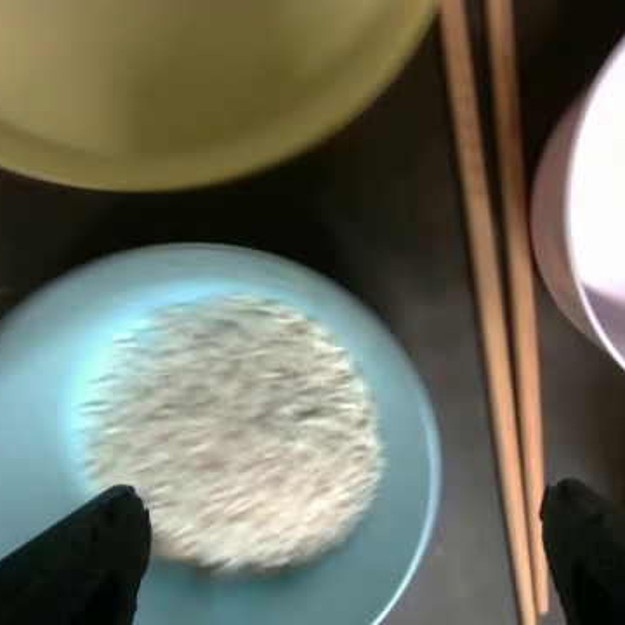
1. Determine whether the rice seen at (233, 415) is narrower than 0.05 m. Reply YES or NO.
NO
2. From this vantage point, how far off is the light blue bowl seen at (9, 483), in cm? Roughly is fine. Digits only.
16
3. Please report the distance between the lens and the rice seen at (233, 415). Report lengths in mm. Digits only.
178
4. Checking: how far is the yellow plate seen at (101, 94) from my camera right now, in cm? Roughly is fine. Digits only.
17
